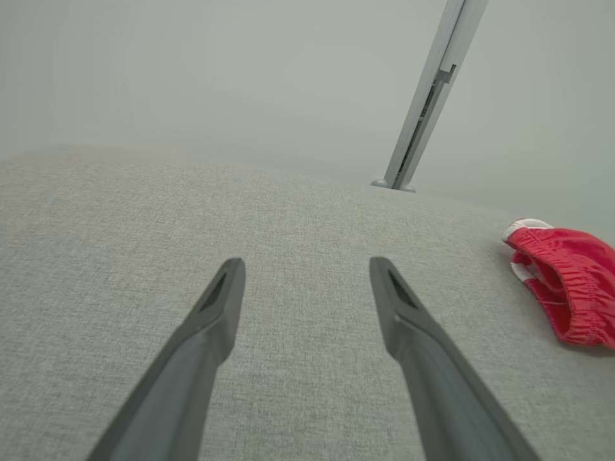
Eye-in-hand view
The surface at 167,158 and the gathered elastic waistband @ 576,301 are 41 cm apart.
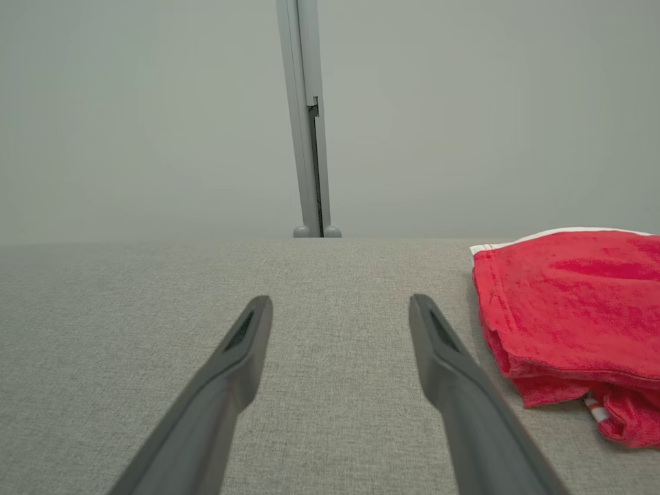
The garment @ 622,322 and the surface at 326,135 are 61 cm apart.
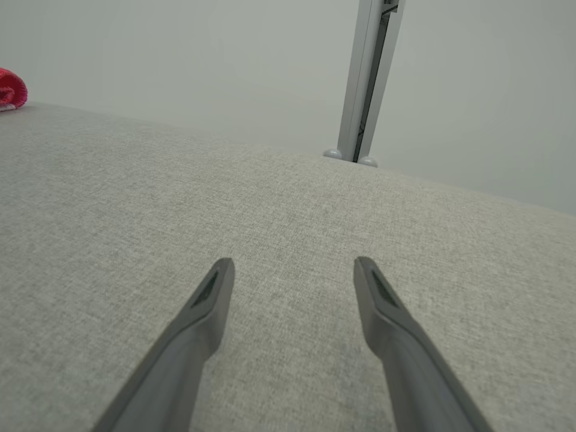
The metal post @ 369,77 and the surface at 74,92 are 76 cm apart.
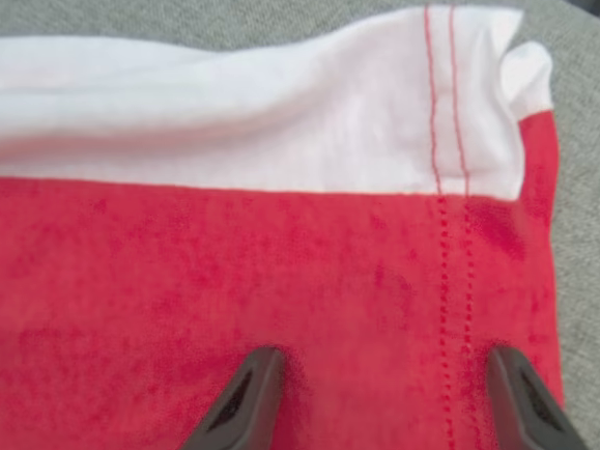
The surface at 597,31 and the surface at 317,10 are 6 cm apart.
